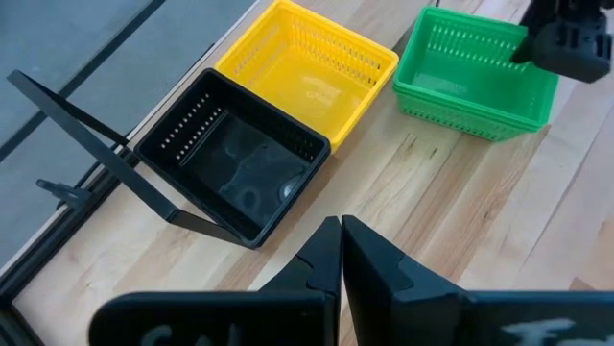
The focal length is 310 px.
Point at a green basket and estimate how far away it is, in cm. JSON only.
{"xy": [463, 89], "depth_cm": 39.3}
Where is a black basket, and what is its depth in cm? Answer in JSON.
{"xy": [231, 150], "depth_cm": 36.3}
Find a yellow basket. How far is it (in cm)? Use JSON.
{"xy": [318, 70], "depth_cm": 40.0}
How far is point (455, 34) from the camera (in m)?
0.372
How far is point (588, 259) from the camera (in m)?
0.315
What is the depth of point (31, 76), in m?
1.681
